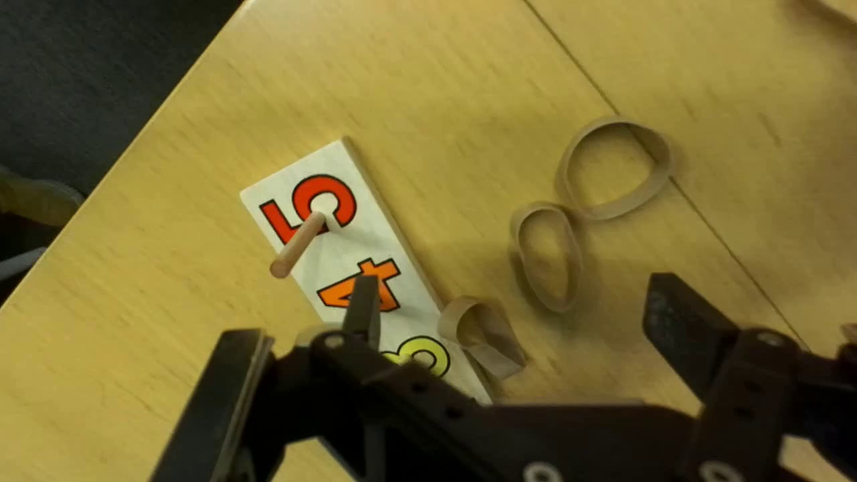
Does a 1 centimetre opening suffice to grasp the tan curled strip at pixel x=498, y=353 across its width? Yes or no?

No

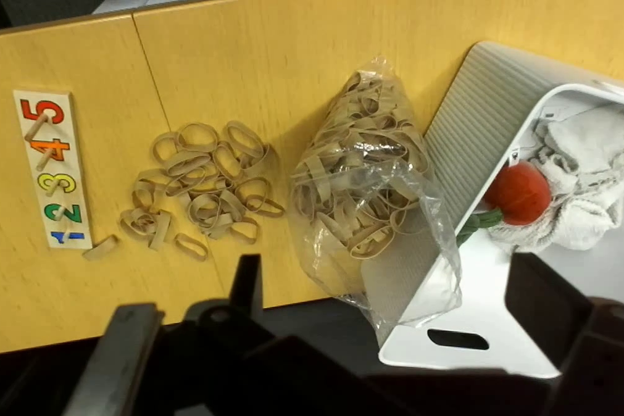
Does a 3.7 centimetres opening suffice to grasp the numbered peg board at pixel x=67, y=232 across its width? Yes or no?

No

